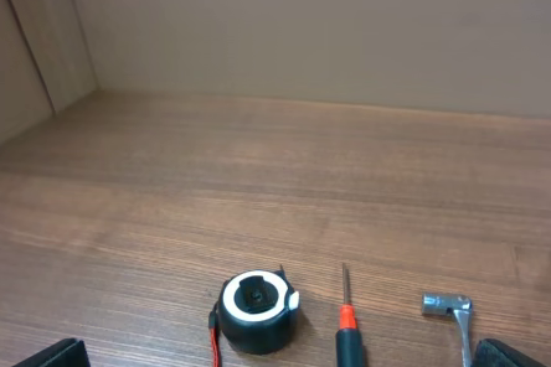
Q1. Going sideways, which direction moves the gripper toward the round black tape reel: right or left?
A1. Left.

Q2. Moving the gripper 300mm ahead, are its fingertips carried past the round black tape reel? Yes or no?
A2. Yes.

